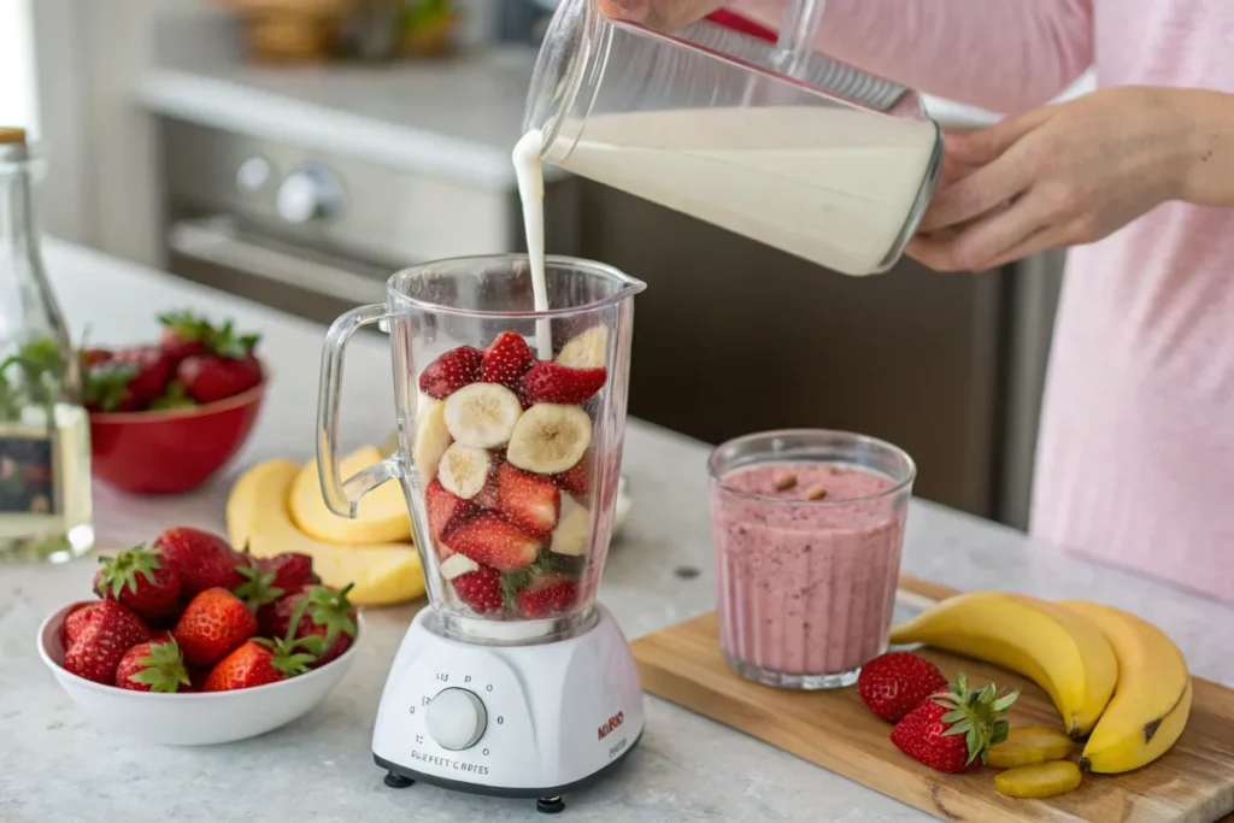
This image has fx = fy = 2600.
Along the camera's viewing axis, the yellow banana @ (1027, 648) is one hundred thirty-six centimetres out.
Along its longest axis, the blender measures twenty-six centimetres.
The blender is roughly fourteen centimetres across.
The yellow banana @ (1027, 648) measures four centimetres across.
At full length, the bowl of strawberries @ (201, 640) measures close to sixteen centimetres.
Of the pair the bowl of strawberries @ (201, 640) and the red bowl @ (171, 444), the one farther out is the red bowl.
